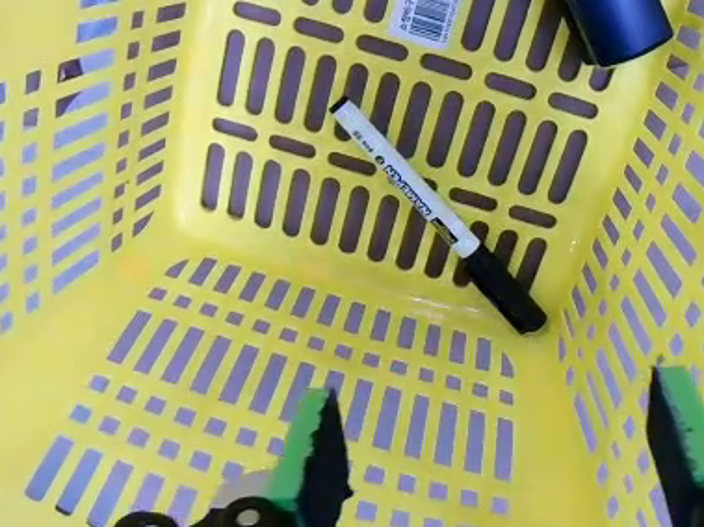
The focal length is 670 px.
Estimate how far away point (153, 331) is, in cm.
25.1
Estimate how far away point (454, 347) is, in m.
0.29
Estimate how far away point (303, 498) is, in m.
0.11
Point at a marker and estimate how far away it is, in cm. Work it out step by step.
Position in the image: (498, 286)
Edges: (333, 104), (538, 329)
Span in the image = √((538 - 333)² + (329 - 104)²) = 304 px
Real span ≈ 13.7 cm
Distance = focal length · real span / span in the image = 670 · 13.7 / 304 = 30.2 cm
